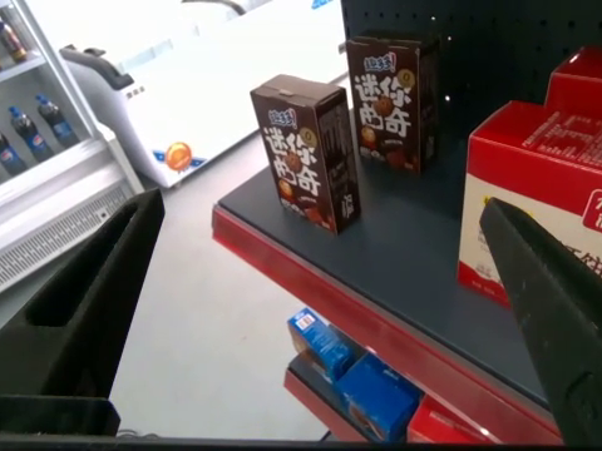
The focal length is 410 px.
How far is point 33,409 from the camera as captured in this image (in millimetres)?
63

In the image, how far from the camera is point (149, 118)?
1.992 meters

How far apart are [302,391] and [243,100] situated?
6.243ft

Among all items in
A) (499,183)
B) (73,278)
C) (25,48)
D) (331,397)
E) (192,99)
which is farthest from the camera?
(192,99)

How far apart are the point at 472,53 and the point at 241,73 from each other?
2.013 metres

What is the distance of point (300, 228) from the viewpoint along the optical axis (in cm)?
46.1

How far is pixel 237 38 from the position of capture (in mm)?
2247

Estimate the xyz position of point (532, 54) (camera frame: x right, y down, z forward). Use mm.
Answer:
(244, -180, 437)

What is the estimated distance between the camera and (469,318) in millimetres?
339

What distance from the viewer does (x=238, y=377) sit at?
138.3 cm

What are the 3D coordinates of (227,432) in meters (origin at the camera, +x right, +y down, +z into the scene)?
(-0.224, 0.638, 1.246)

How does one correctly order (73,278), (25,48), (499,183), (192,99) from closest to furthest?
(73,278), (499,183), (25,48), (192,99)

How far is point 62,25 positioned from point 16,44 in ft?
1.489

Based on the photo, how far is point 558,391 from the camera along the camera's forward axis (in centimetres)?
9.0

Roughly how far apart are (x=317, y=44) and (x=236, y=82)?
0.680 m

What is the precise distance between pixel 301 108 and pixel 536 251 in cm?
28.5

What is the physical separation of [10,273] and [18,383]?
7.040 ft

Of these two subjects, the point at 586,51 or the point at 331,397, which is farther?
the point at 331,397

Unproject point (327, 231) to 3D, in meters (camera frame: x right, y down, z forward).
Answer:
(0.030, 0.006, 0.450)

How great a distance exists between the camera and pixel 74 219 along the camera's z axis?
6.309 feet

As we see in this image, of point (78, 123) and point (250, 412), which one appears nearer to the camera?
point (250, 412)

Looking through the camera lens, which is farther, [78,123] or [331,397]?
[78,123]

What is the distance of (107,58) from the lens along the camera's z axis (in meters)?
1.957
